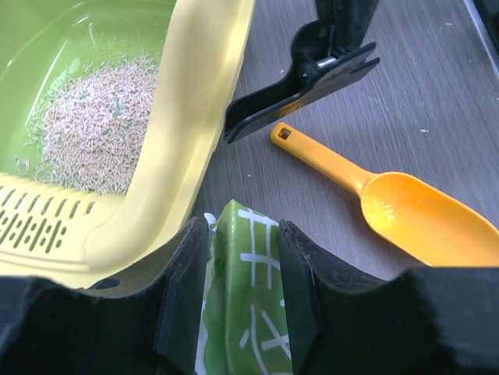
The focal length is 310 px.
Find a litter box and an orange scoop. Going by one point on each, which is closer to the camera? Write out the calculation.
Litter box: pixel (68, 236), depth ≈ 22.2 cm
Orange scoop: pixel (419, 219), depth ≈ 27.3 cm
Comparison: 22.2 < 27.3
Closer to the camera: litter box
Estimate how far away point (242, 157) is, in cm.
33.4
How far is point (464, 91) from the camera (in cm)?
33.6
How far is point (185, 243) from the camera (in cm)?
11.1
